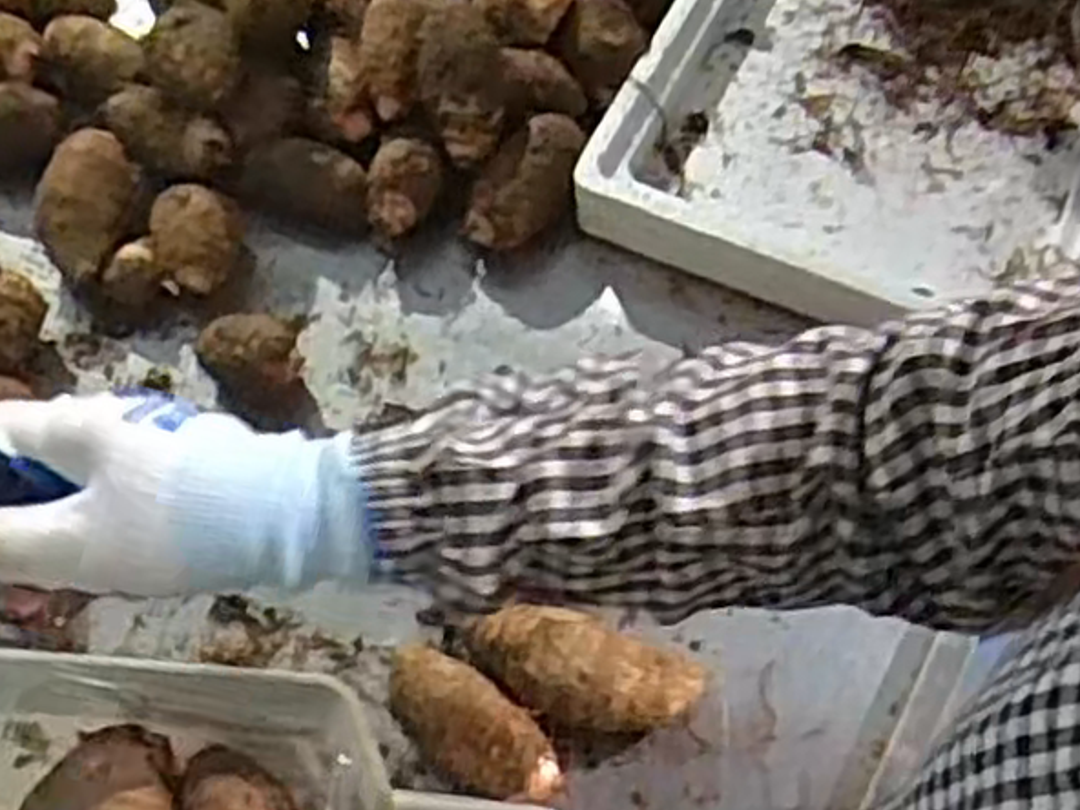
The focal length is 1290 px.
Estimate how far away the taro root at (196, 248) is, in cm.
75.2
